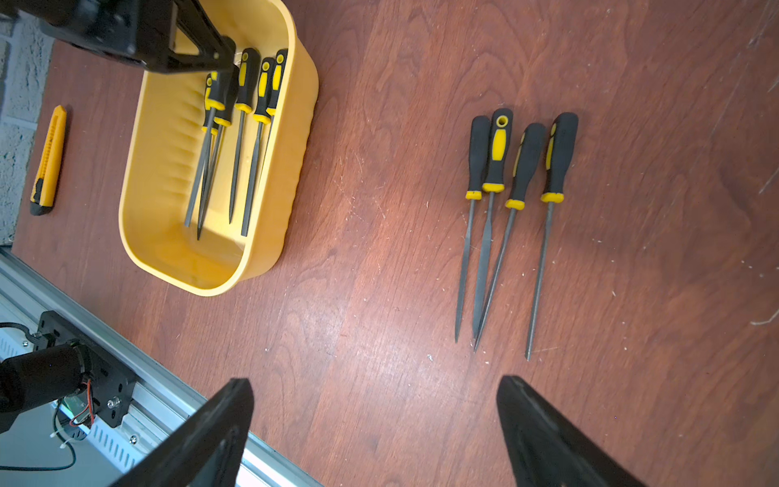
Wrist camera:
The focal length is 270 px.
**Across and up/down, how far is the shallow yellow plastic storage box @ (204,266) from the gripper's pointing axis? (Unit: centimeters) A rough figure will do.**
Left: 18 centimeters, down: 6 centimeters

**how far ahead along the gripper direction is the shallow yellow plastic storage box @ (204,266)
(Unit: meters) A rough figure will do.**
~0.18 meters

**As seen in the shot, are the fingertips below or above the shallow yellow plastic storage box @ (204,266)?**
Below

